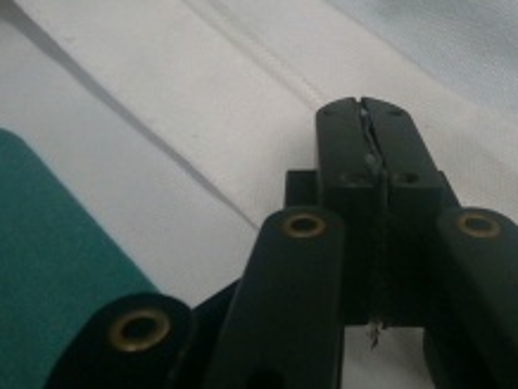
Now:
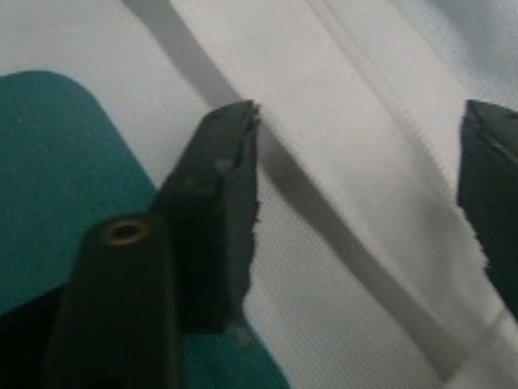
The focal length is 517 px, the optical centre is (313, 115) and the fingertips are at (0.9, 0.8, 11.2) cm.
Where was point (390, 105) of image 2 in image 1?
[288, 80]
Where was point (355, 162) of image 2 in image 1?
[252, 148]
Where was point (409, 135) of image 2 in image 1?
[310, 104]
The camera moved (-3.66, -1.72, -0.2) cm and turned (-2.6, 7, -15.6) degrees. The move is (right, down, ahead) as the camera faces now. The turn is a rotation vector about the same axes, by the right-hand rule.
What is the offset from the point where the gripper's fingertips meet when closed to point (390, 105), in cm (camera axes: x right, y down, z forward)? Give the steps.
In image 1: (288, 80)
Lens distortion: small
With the camera's turn undone = (288, 80) rotated by (2.6, -7, 15.6) degrees = (238, 42)
Disparity in x = 238 − 390 = -152 px
Pixels from centre = 238 − 313 = -75 px
Depth = (focal length × move right − pixels from centre × move ahead) / disparity = (517 × (-3.66) − (-75) × (-0.2)) / (-152) = (-1892.22 − 15) / (-152) = -1907.22 / (-152) = 12.5 cm
Right of the camera = (x − centre x) × depth / focal length = (390 − 313) × 12.5 / 517 = 1.9 cm
Down from the camera = (y − centre y) × depth / focal length = (105 − 115) × 12.5 / 517 = -0.2 cm
From the fingertips = (right, down, depth) − fingertips = (1.9, -0.2, 12.5) − (0.9, 0.8, 11.2) = (1.0, -1.0, 1.3) cm
Is that point where the fingertips would close? no
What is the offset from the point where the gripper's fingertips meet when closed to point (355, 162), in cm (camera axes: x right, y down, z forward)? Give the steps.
In image 1: (252, 148)
Lens distortion: small
With the camera's turn undone = (252, 148) rotated by (2.6, -7, 15.6) degrees = (184, 99)
Disparity in x = 184 − 355 = -171 px
Pixels from centre = 184 − 313 = -129 px
Depth = (focal length × move right − pixels from centre × move ahead) / disparity = (517 × (-3.66) − (-129) × (-0.2)) / (-171) = (-1892.22 − 25.8) / (-171) = -1918.02 / (-171) = 11.2 cm
Right of the camera = (x − centre x) × depth / focal length = (355 − 313) × 11.2 / 517 = 0.9 cm
Down from the camera = (y − centre y) × depth / focal length = (162 − 115) × 11.2 / 517 = 1.0 cm
From the fingertips = (right, down, depth) − fingertips = (0.9, 1.0, 11.2) − (0.9, 0.8, 11.2) = (0.0, 0.2, 0.0) cm
Is that point where the fingertips would close? yes
